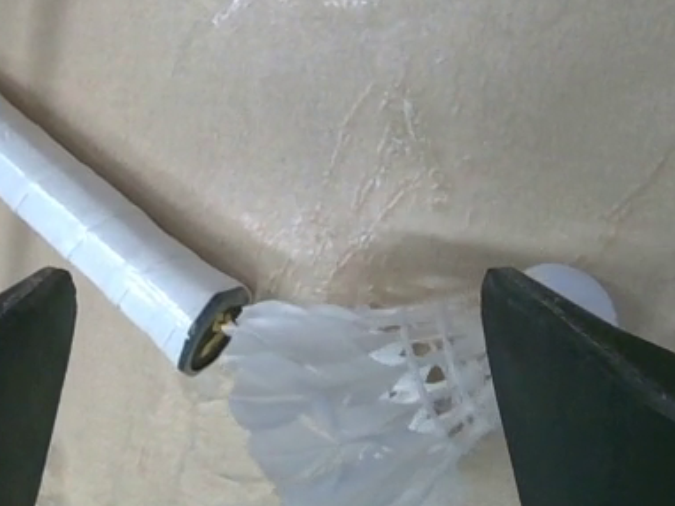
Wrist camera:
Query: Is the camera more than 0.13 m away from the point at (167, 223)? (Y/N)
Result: Y.
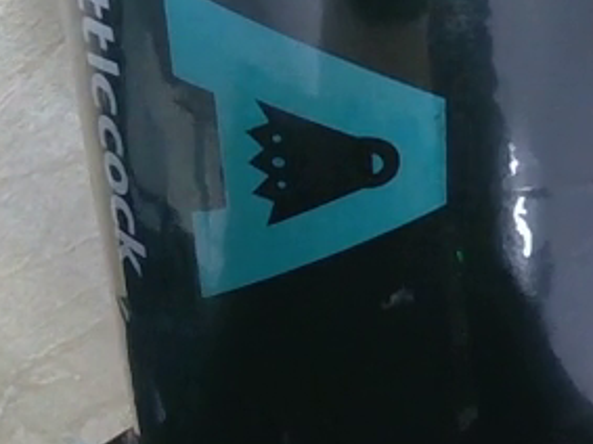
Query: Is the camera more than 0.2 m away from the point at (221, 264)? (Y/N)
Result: N.
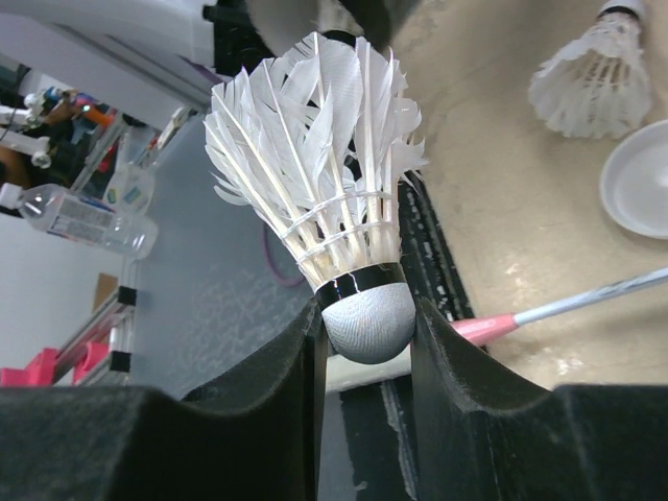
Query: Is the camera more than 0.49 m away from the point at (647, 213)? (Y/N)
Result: N.
